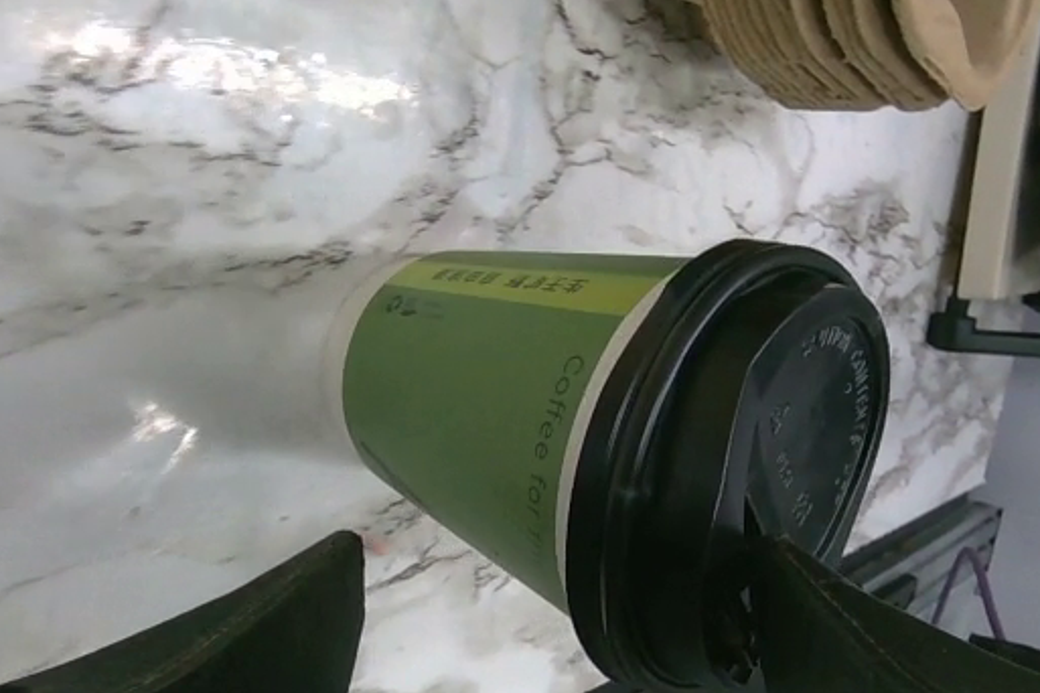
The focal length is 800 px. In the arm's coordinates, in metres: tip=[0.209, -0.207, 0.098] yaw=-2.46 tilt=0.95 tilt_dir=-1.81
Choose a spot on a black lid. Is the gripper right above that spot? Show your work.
Black lid: at (738, 420)
Spot straight below the gripper: (555, 551)
Gap right in the image ≈ 0.004 m
Gap up in the image ≈ 0.032 m
Image right, in the arm's axes = (cos(yaw), sin(yaw)) = (cos(-2.46), sin(-2.46)) = (-0.777, -0.630)
Image up, in the arm's axes = (-sin(yaw), cos(yaw)) = (0.630, -0.777)
Move = gap right × image right + gap up × image up = 0.004 × (-0.777, -0.630) + 0.032 × (0.630, -0.777) = (0.017, -0.027) m
New position = tip + move = (0.209, -0.207) + (0.017, -0.027) = (0.226, -0.234) m
Length of the move = √(0.017² + (-0.027)²) = 0.032 m
Lined up (within 0.02 m)? 0.032 ≥ 0.02, so no
